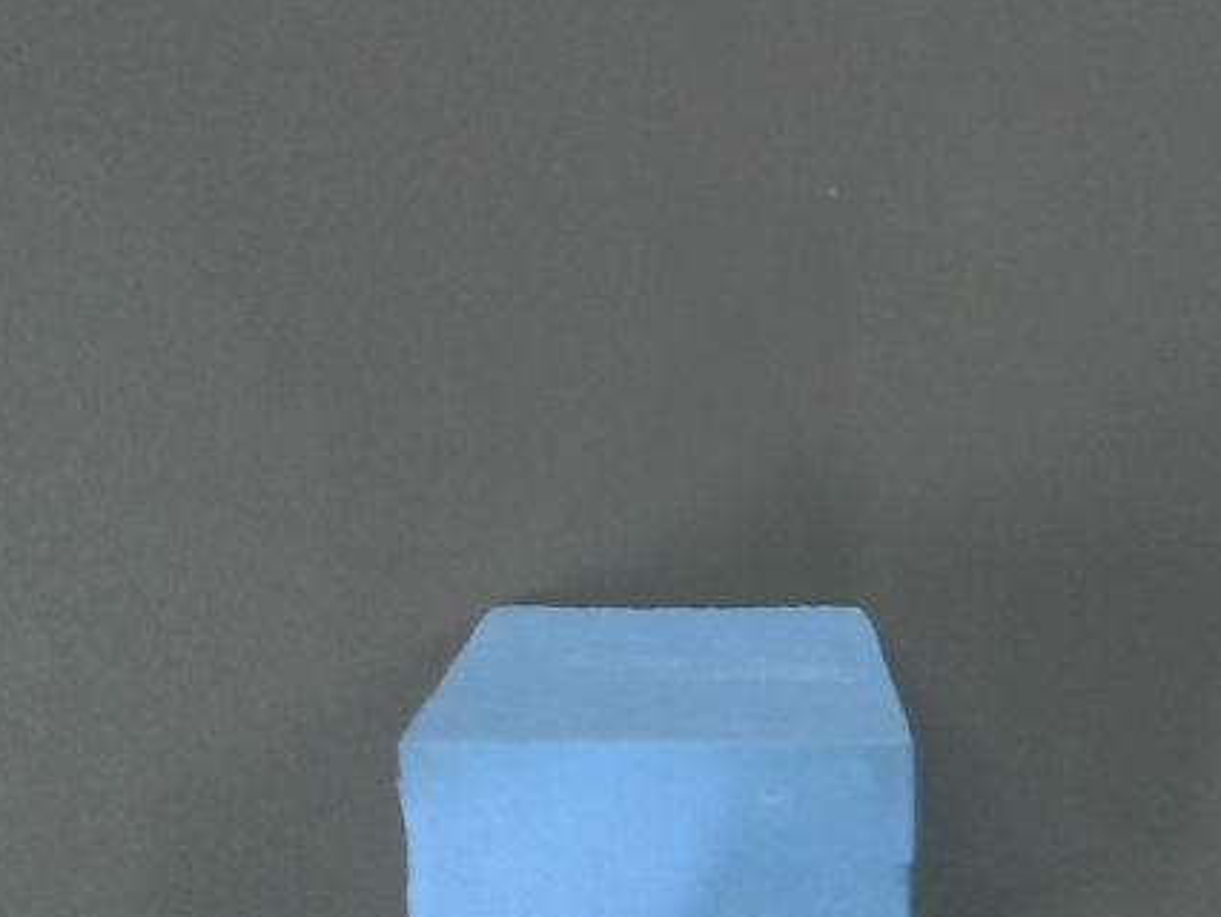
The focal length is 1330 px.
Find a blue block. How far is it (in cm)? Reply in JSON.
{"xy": [660, 798], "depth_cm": 14.7}
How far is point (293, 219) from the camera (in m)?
0.203
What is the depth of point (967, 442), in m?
0.210
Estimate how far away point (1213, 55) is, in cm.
20.3
